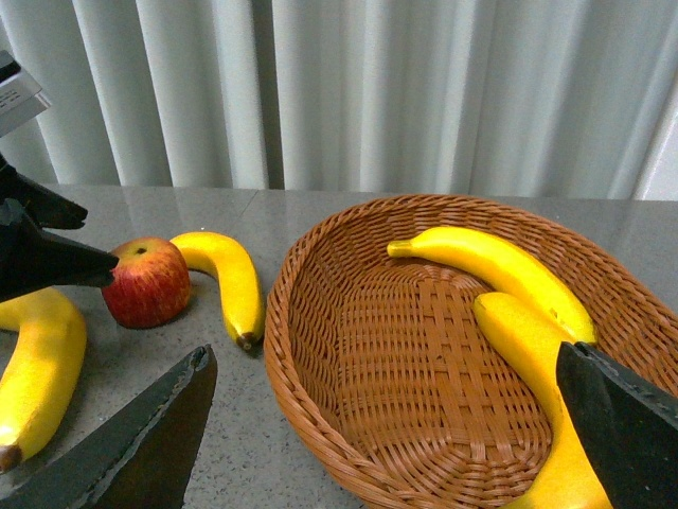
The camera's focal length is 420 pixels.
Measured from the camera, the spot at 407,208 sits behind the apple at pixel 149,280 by 9cm.
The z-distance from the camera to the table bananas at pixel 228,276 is 35cm.
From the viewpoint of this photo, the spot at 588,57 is 54cm away.
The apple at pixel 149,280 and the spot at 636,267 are 47cm apart.
